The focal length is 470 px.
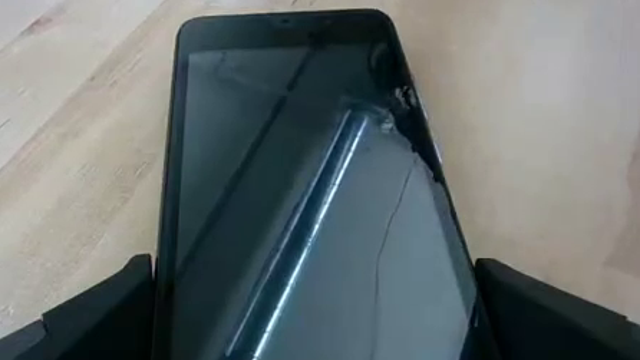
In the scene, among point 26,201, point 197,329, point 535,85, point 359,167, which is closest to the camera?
point 197,329

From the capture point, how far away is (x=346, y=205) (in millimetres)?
101

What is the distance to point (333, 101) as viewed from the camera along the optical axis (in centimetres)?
11.6

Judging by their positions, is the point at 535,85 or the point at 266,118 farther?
the point at 535,85

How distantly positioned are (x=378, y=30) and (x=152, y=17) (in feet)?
0.347

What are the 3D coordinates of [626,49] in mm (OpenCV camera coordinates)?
(104, -44, 170)

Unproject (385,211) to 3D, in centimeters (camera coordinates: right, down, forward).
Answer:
(1.4, 0.7, 10.1)

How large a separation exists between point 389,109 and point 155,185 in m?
0.072

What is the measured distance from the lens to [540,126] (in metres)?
0.149

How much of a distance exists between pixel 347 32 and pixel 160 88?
0.073 metres

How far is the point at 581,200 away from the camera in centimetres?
13.2

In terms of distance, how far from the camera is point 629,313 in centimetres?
11.3

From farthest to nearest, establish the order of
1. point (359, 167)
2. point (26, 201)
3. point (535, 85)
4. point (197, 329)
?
point (535, 85) > point (26, 201) > point (359, 167) > point (197, 329)

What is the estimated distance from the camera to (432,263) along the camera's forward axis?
0.096 metres

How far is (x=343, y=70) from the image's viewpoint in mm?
122

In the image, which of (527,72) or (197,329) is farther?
(527,72)

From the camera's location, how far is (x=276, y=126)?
11.1cm

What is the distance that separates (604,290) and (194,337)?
97 millimetres

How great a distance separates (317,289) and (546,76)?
11.7cm

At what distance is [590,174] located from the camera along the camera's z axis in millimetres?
137

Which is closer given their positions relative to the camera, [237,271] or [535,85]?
[237,271]

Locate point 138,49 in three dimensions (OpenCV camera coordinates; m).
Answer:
(-0.070, -0.051, 0.176)

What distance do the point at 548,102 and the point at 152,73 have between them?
0.442ft
